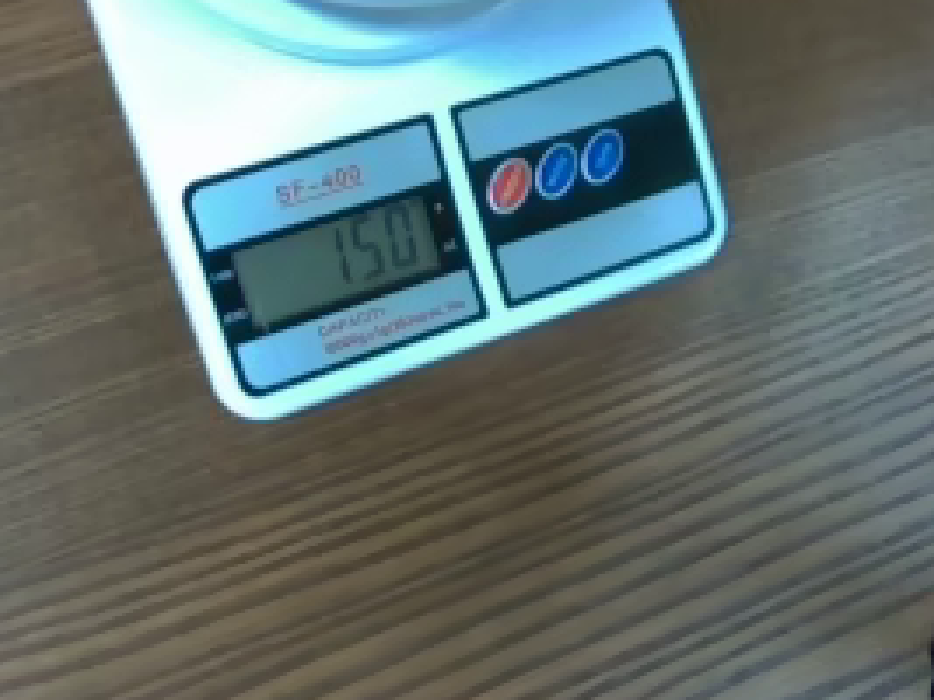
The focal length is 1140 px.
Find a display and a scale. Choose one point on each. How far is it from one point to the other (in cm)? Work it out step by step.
Display: at (358, 253), depth: about 29.2 cm
Scale: at (428, 169), depth: about 29.8 cm
Gap in the image plane: about 2.8 cm
Depth gap = 29.8 - 29.2 = 0.6 cm
Distance = sqrt(gap in the image plane^2 + depth gap^2) = sqrt(2.8^2 + 0.6^2) = 2.9 cm
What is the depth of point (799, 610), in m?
0.336
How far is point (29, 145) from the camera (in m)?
0.289
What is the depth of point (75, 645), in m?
0.279
